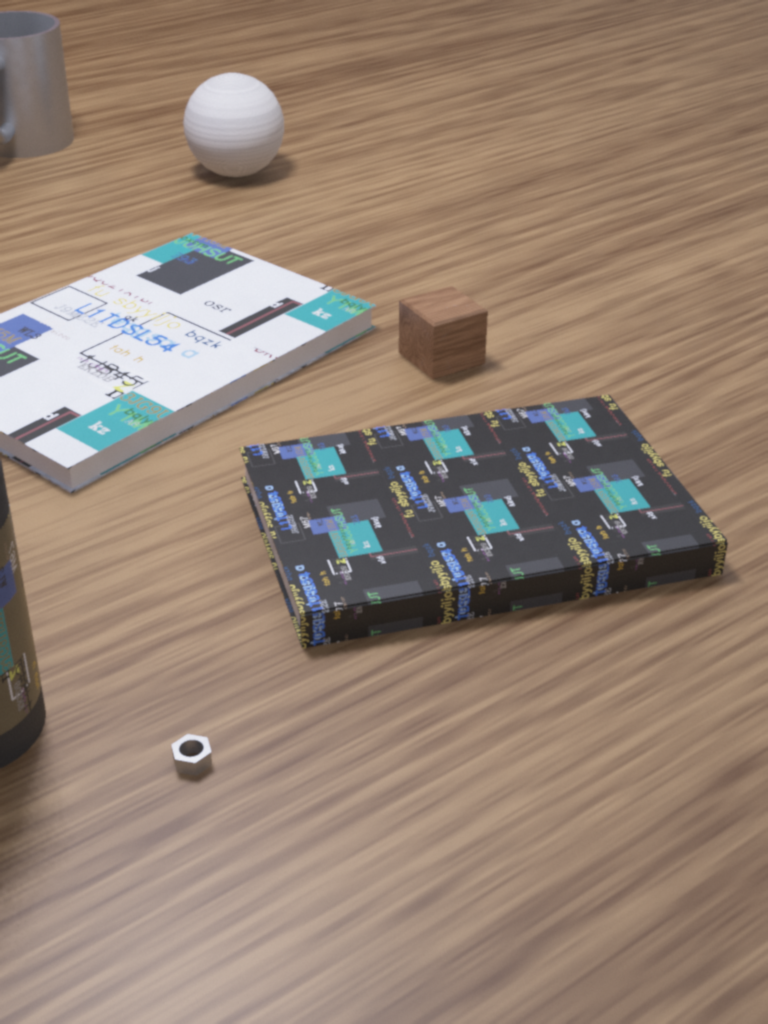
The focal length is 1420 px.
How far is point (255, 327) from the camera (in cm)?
75.1
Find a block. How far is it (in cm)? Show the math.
Location: (442, 332)
Opposite edges: (443, 288), (443, 376)
Span in pixels = 376 - 288 = 88 px
True span ≈ 4.8 cm
Distance = focal length × true span / span in pixels = 1420 × 4.8 / 88 = 77.5 cm
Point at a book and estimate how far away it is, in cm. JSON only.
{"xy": [471, 518], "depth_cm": 60.3}
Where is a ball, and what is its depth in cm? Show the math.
Location: (233, 125)
Opposite edges: (234, 73), (234, 176)
Span in pixels = 176 - 73 = 103 px
True span ≈ 6.5 cm
Distance = focal length × true span / span in pixels = 1420 × 6.5 / 103 = 89.6 cm
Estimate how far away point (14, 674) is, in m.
0.49
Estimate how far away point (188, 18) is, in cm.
126.3
